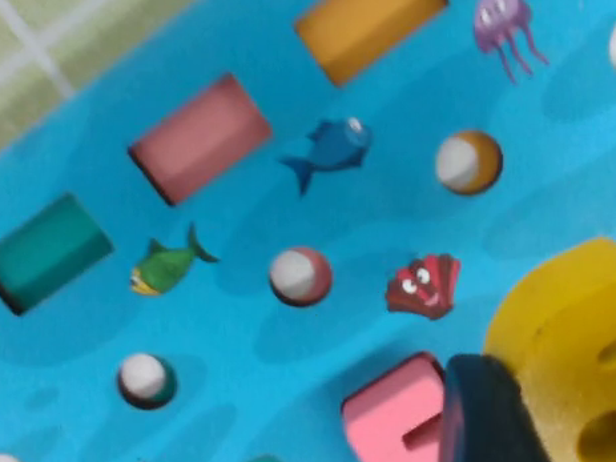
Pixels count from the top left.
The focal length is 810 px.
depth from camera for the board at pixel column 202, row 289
148 millimeters
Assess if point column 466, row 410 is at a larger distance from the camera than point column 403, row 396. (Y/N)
N
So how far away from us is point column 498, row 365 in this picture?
111 millimeters
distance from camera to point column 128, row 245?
146 millimeters
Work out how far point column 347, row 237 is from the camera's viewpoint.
146 millimeters
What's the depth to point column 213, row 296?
149 millimeters
